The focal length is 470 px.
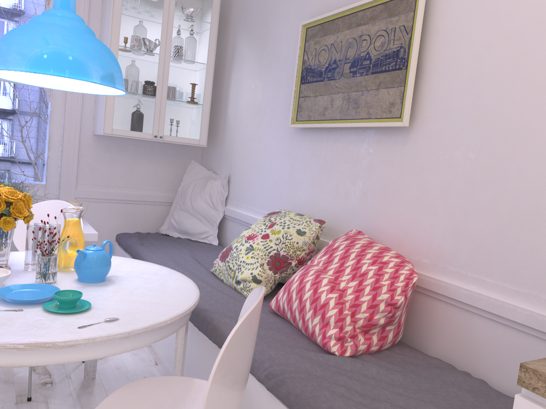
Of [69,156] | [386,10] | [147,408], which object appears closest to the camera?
[147,408]

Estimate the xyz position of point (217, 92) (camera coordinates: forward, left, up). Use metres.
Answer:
(4.04, 0.47, 0.95)

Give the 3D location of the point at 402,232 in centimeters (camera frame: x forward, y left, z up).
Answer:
(214, -59, -13)

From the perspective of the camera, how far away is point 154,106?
3613 mm

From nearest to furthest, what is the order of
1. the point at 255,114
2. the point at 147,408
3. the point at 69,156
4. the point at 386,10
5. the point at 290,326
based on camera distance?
the point at 147,408 → the point at 290,326 → the point at 386,10 → the point at 255,114 → the point at 69,156

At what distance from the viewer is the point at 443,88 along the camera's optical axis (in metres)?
1.99

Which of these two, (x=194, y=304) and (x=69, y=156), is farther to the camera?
(x=69, y=156)

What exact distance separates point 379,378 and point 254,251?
3.33 ft

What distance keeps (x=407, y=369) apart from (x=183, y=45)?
2.92m

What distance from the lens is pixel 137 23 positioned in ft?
11.4

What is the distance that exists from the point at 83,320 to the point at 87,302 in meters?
0.14

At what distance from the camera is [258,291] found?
134 cm

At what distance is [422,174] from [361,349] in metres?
0.80

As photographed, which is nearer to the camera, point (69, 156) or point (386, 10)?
point (386, 10)

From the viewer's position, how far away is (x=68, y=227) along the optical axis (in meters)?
1.96

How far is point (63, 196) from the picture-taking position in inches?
147

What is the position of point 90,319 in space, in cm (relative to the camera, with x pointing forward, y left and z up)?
(148, 57, -36)

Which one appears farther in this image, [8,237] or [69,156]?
[69,156]

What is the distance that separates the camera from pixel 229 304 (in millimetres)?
2257

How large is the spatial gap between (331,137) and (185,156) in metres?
1.92

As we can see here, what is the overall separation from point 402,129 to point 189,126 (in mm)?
2057

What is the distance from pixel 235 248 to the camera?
2.56m

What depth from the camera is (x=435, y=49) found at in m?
2.03
